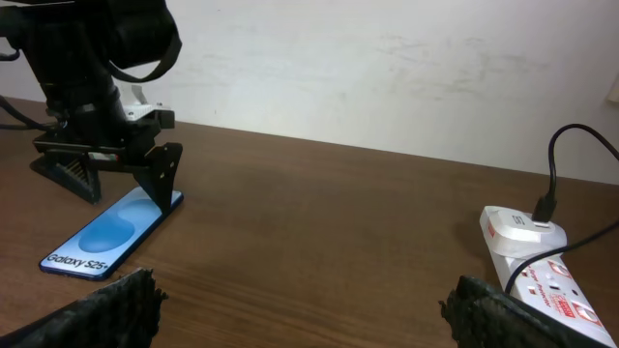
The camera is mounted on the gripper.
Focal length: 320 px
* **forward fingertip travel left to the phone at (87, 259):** 179 mm.
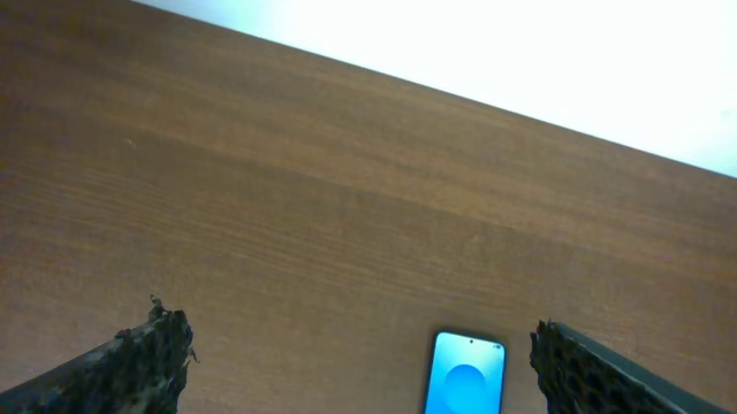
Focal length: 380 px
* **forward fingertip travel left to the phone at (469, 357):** 198 mm.
